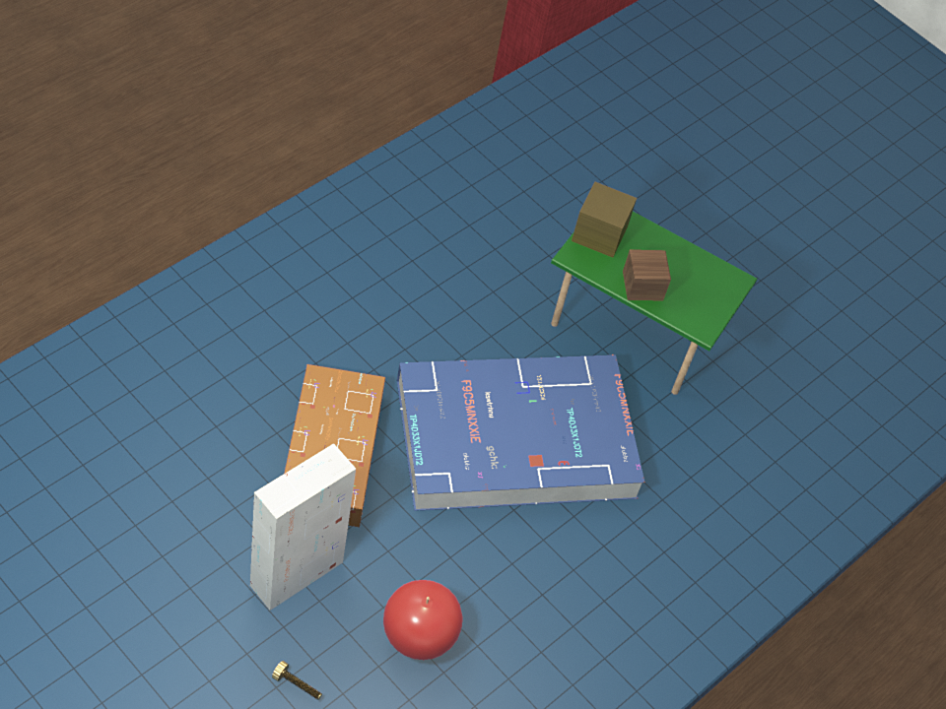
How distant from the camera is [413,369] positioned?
177.2 cm

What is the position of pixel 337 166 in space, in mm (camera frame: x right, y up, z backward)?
(-237, 329, -2861)

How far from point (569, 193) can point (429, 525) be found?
50.7 centimetres

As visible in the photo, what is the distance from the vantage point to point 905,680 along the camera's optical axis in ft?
7.927

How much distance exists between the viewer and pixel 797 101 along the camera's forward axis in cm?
214.8

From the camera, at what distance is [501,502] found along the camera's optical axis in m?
1.723

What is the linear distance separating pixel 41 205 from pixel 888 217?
1415 mm

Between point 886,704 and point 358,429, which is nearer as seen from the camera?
point 358,429

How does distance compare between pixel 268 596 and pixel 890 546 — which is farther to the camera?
pixel 890 546

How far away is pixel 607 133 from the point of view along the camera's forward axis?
206.8 centimetres

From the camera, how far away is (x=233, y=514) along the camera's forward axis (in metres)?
1.678

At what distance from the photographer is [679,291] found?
5.841ft

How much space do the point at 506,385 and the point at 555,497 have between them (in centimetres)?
13.7

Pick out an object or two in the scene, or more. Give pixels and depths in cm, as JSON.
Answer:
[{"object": "block", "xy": [603, 219], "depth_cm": 176.1}, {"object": "book", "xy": [517, 432], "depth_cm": 174.1}]

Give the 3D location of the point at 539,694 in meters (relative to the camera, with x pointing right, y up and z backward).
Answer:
(0.065, -0.335, -1.606)

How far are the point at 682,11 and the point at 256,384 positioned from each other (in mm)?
849

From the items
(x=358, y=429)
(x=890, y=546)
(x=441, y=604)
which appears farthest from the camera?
(x=890, y=546)

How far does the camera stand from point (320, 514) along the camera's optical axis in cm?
153.5
